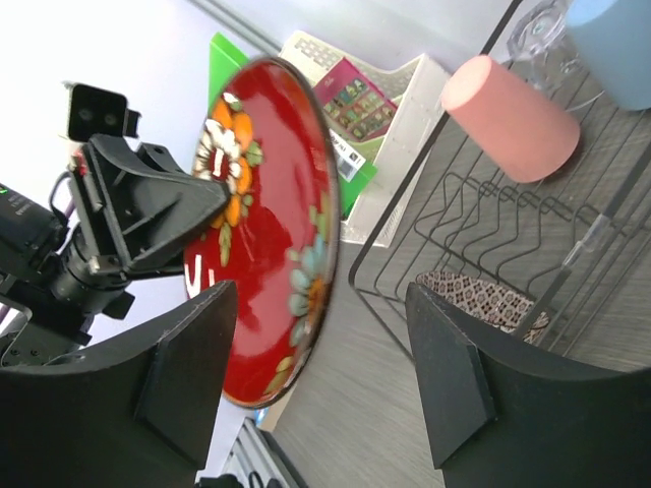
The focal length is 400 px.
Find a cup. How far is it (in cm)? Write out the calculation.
Location: (527, 134)
Endpoints: (461, 67), (559, 166)
Size in the image = sqrt((559 - 461)^2 + (166 - 67)^2) = 139 px
Actual size: about 14.4 cm
Distance = focal length * actual size / size in the image = 400 * 14.4 / 139 = 41.4 cm
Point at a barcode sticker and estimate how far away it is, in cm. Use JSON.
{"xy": [349, 160], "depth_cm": 58.4}
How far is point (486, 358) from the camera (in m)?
0.077
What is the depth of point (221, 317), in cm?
12.5
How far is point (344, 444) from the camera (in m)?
0.538
